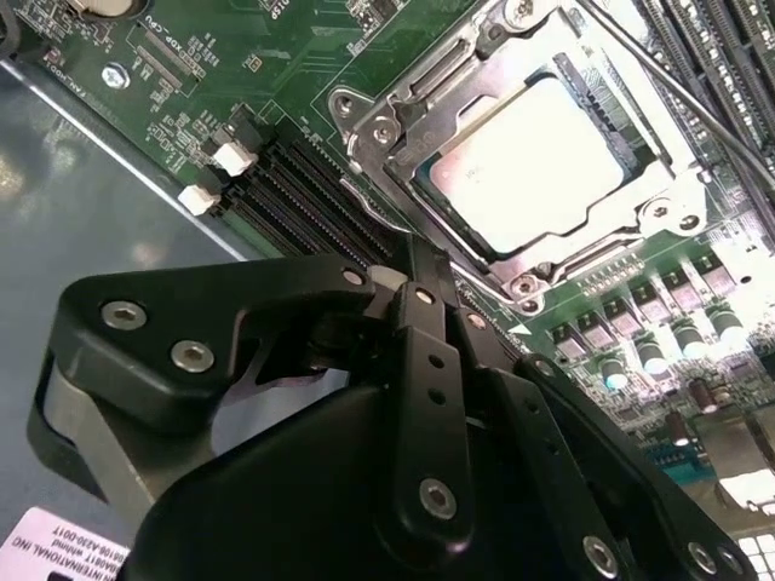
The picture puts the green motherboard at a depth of 16.1 centimetres.
